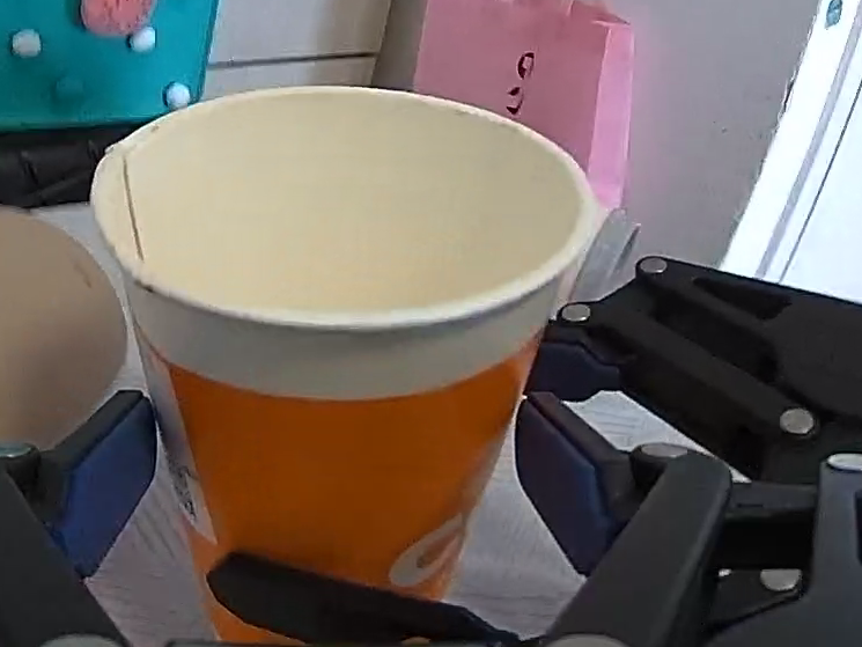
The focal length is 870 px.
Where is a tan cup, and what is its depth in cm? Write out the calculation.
Pixel: (346, 267)
Opposite edges: (311, 568), (358, 89)
Size in pixels = √((358 - 311)² + (568 - 89)²) = 481 px
Real size ≈ 9.0 cm
Distance from the camera = focal length · real size / size in pixels = 870 · 9.0 / 481 = 16.3 cm
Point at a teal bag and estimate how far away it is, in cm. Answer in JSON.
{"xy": [63, 16], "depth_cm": 76.9}
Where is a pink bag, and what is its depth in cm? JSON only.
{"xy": [545, 58], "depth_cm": 97.0}
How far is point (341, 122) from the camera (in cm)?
16.8
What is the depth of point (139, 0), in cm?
77.2
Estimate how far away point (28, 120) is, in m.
0.82
